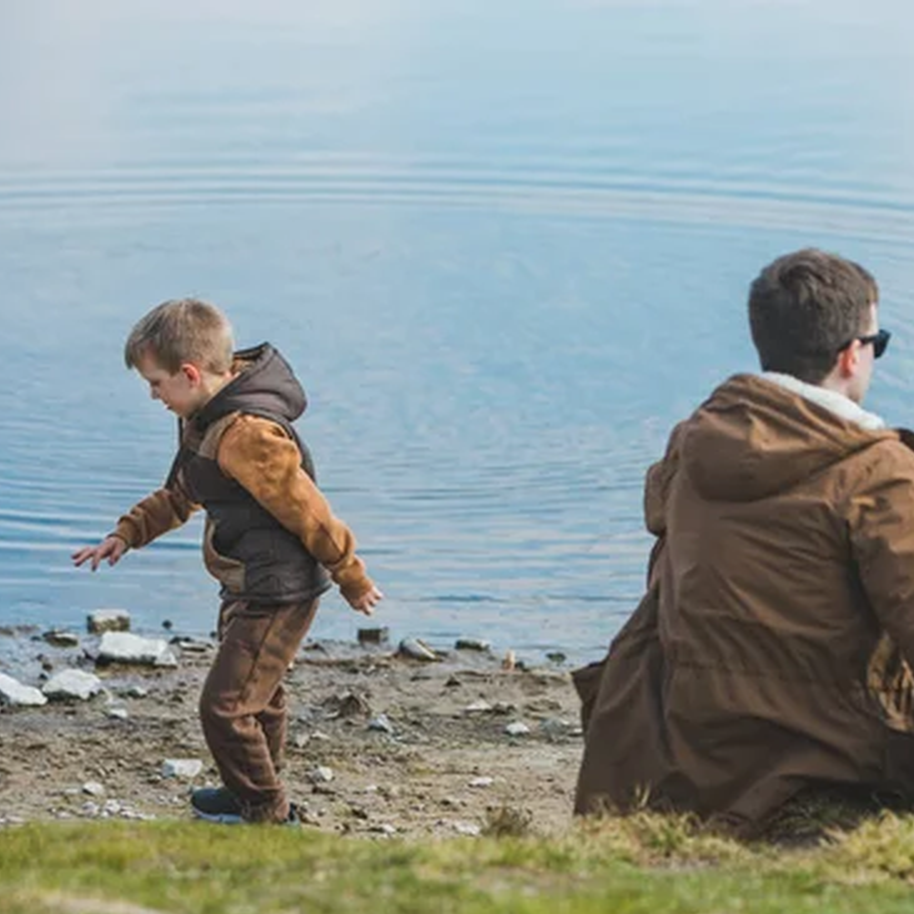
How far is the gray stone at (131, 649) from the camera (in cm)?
1096.9
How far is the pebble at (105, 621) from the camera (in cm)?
1168.0
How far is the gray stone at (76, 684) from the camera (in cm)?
1033.6
